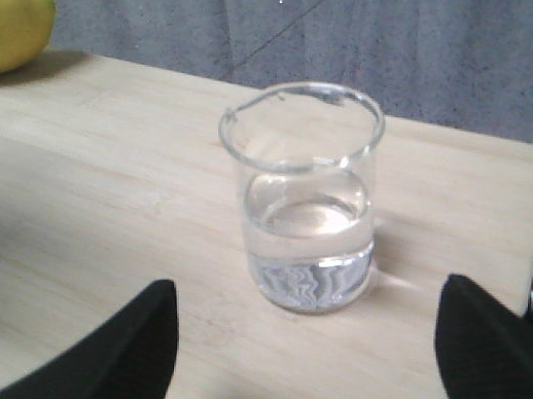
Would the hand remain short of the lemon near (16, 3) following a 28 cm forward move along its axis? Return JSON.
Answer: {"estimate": false}
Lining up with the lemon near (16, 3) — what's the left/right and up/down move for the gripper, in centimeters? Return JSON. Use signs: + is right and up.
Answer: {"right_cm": -16.8, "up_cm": 6.1}
